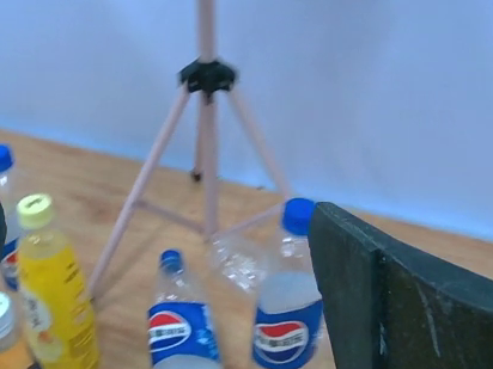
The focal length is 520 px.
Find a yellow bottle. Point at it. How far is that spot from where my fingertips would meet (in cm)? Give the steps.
Where the fingertips would meet: at (153, 207), depth ≈ 14.9 cm
Yellow bottle: at (56, 305), depth ≈ 47.7 cm
Forward = object depth − fingertip depth = 47.7 − 14.9 = 32.8 cm
Right of the fingertips ≈ -10.3 cm
Down from the fingertips ≈ 13.1 cm
Distance = √(forward² + right² + down²) = √(32.8² + (-10.3)² + 13.1²) = 36.8 cm
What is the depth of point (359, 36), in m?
0.677
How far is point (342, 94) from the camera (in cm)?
72.3
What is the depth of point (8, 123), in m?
1.074
